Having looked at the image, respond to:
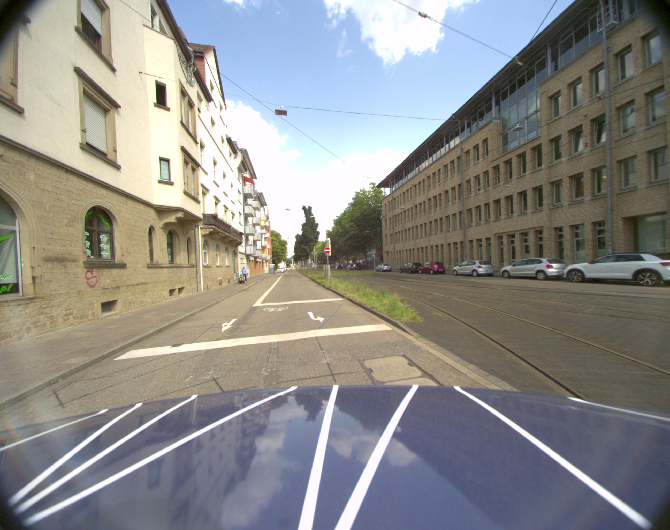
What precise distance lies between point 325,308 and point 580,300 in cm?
908

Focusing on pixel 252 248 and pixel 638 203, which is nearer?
pixel 638 203

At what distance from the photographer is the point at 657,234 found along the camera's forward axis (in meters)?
13.7

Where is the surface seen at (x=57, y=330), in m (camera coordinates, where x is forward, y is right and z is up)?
(6.26, -7.43, -1.66)

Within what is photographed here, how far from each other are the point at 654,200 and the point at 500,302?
13.6 metres

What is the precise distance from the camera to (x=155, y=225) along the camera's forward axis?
11134 millimetres

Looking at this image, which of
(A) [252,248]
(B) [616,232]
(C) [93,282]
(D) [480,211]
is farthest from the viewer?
(A) [252,248]

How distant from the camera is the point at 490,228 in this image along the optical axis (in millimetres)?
23721

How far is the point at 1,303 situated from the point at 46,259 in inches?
51.0

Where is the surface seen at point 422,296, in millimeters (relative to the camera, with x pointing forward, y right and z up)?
(10680, 3922, -1292)

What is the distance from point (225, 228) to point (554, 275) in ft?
77.5

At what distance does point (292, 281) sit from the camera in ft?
84.6

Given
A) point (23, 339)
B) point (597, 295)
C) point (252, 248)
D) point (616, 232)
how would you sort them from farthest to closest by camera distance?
1. point (252, 248)
2. point (616, 232)
3. point (597, 295)
4. point (23, 339)

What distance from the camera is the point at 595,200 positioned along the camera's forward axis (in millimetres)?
15542

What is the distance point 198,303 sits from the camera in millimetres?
11603

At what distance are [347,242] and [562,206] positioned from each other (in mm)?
38400

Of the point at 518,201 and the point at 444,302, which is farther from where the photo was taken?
the point at 518,201

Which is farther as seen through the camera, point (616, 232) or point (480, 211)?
point (480, 211)

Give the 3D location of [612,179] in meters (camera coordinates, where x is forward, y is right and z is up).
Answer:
(14.64, 17.17, 5.47)

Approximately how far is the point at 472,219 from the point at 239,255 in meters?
27.5

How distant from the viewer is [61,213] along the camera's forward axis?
257 inches

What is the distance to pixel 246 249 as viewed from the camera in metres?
32.9

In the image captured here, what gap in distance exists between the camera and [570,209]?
1694cm
